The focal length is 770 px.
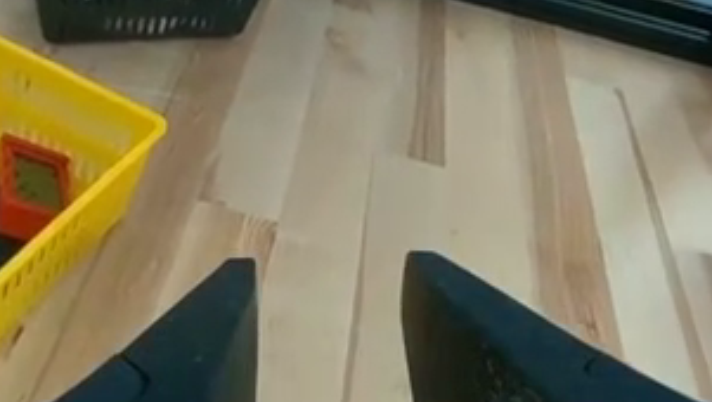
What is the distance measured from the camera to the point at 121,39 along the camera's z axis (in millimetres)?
469

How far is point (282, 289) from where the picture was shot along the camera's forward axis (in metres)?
0.36

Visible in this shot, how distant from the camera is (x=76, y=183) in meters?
0.36

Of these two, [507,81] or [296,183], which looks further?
[507,81]

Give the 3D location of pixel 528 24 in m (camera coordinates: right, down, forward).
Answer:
(0.135, -0.141, 0.622)

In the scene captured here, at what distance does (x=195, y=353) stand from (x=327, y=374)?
0.27 m

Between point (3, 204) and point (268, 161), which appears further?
point (268, 161)

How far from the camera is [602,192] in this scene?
1.586 feet

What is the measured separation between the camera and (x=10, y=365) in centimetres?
29.7

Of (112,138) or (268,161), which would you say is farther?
(268,161)

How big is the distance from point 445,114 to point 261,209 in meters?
0.16

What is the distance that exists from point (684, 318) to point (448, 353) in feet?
1.22

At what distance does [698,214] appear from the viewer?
496 millimetres

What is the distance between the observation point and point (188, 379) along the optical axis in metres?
0.07

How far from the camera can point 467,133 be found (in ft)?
1.62

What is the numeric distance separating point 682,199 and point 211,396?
0.48 meters

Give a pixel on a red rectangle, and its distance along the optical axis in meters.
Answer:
[29, 183], 0.334 meters

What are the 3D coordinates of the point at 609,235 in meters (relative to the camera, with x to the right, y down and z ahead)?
(0.142, 0.019, 0.457)
